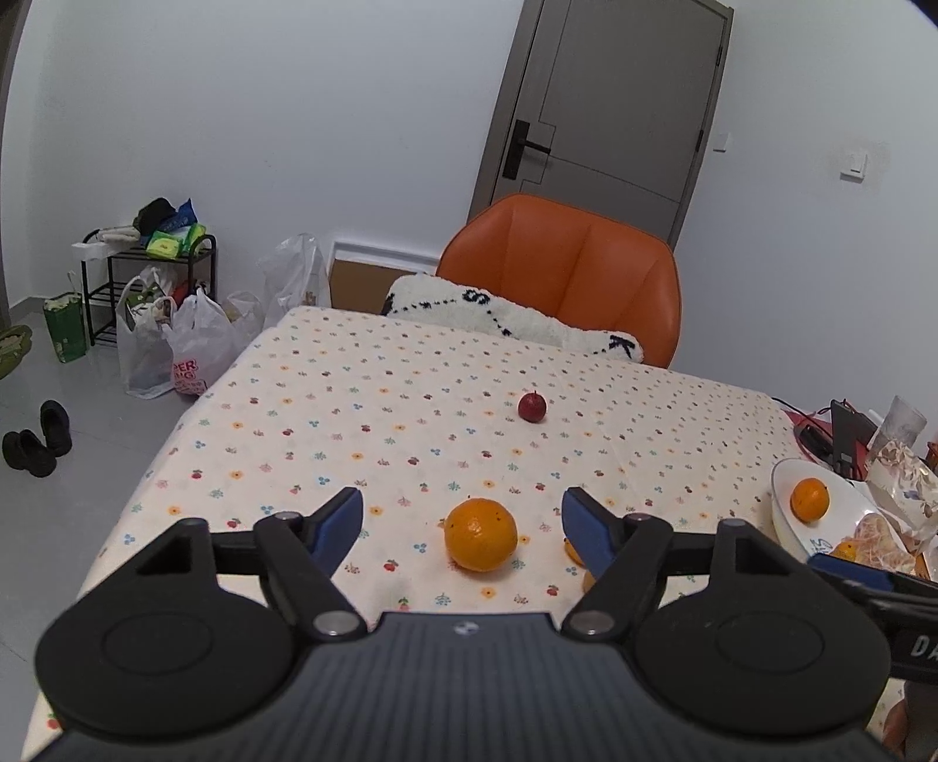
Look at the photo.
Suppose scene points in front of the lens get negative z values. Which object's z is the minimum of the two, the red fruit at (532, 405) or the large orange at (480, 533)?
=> the red fruit
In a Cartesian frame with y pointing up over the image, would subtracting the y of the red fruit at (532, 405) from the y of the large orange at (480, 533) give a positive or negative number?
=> negative
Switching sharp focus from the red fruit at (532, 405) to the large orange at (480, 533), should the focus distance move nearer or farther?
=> nearer
